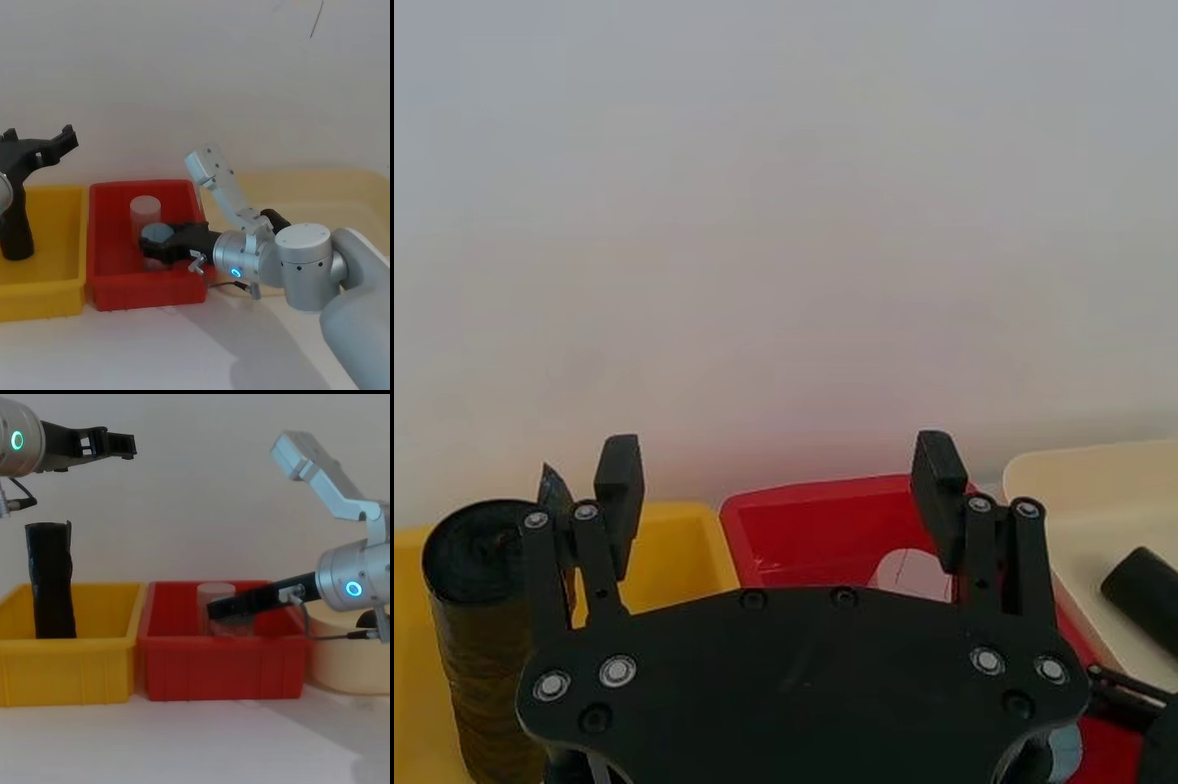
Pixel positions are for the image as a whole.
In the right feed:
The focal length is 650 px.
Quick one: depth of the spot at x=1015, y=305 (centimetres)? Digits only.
45
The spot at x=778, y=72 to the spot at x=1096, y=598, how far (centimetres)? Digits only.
45
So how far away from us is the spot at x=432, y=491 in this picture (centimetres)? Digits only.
42
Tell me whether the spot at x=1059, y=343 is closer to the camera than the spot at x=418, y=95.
No
